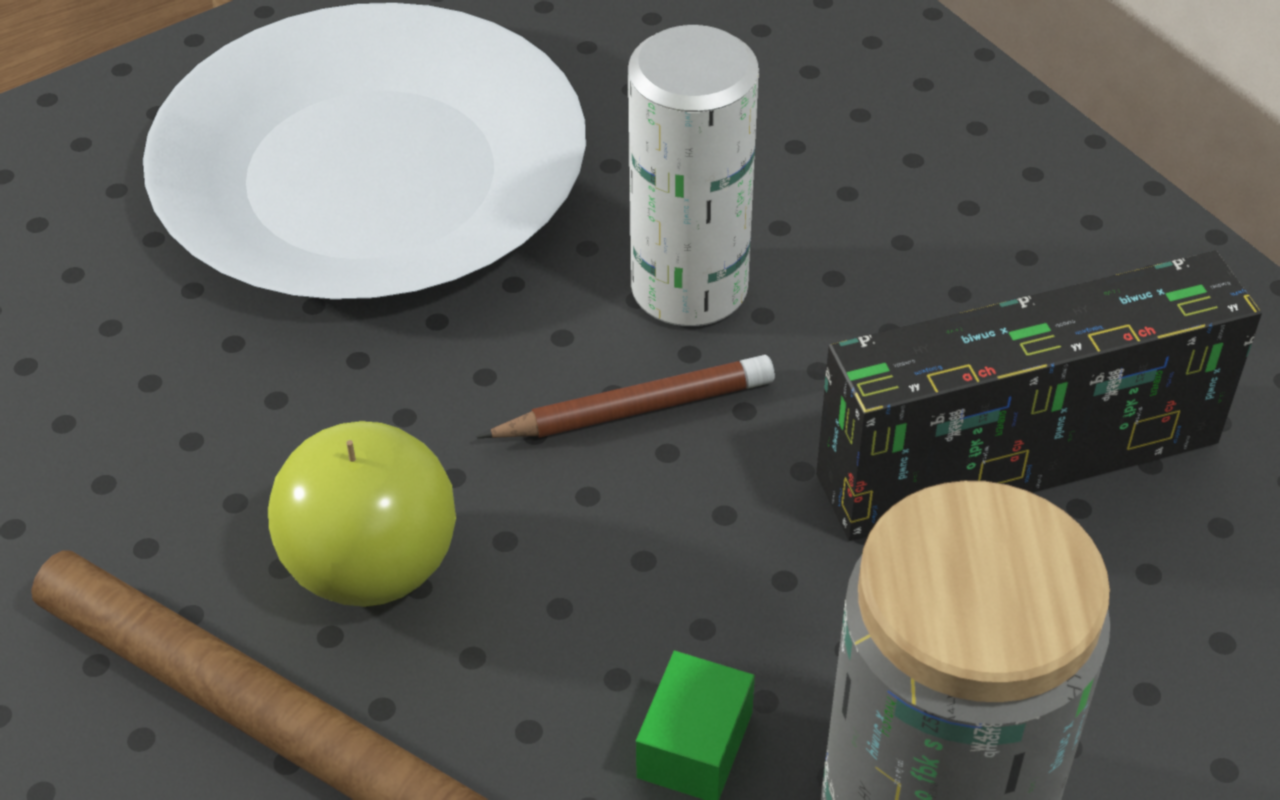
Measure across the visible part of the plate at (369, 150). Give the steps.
True span ~ 20.7 cm
Edge pixels: (143, 160), (584, 141)
Span in pixels = sqrt((584 - 143)**2 + (160 - 141)**2) = 441 px
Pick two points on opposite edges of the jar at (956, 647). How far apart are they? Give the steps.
True span ~ 8.0 cm
Edge pixels: (841, 633), (1101, 665)
Span in pixels = sqrt((1101 - 841)**2 + (665 - 633)**2) = 262 px
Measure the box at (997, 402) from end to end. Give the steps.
True span ~ 17.8 cm
Edge pixels: (819, 447), (1252, 339)
Span in pixels = sqrt((1252 - 819)**2 + (447 - 339)**2) = 446 px
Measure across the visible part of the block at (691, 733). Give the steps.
True span ~ 4.9 cm
Edge pixels: (670, 788), (718, 664)
Span in pixels = sqrt((718 - 670)**2 + (788 - 664)**2) = 133 px
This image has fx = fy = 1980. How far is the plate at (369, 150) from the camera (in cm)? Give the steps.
Distance = focal length * true span / span in pixels = 1980 * 20.7 / 441 = 92.9 cm
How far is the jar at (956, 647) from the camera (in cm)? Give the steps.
Distance = focal length * true span / span in pixels = 1980 * 8.0 / 262 = 60.5 cm
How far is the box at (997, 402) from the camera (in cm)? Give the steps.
Distance = focal length * true span / span in pixels = 1980 * 17.8 / 446 = 79.0 cm
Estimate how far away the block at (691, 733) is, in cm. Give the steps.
Distance = focal length * true span / span in pixels = 1980 * 4.9 / 133 = 72.9 cm
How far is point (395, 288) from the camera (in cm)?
87.4
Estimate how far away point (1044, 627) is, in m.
0.597
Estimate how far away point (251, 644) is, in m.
0.780
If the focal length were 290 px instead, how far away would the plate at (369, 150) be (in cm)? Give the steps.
Distance = focal length * true span / span in pixels = 290 * 20.7 / 441 = 13.6 cm
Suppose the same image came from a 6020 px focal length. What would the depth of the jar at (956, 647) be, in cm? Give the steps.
Distance = focal length * true span / span in pixels = 6020 * 8.0 / 262 = 183.8 cm
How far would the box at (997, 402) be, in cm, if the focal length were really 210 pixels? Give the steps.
Distance = focal length * true span / span in pixels = 210 * 17.8 / 446 = 8.4 cm
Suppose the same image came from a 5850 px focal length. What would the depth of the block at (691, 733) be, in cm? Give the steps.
Distance = focal length * true span / span in pixels = 5850 * 4.9 / 133 = 215.5 cm
